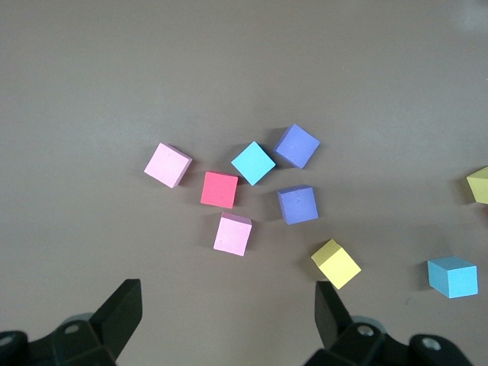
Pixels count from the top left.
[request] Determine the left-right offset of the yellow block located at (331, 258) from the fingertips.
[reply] right by 6.8 inches
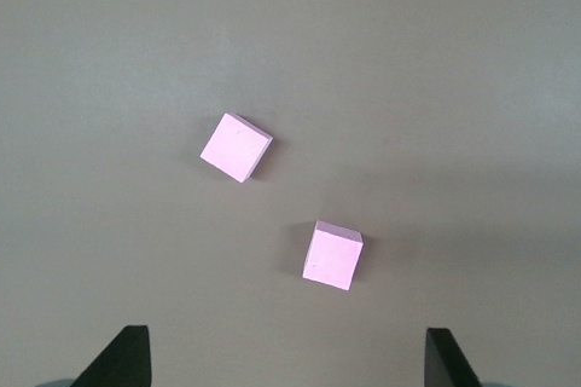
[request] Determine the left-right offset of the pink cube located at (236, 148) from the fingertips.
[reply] left by 3.4 inches
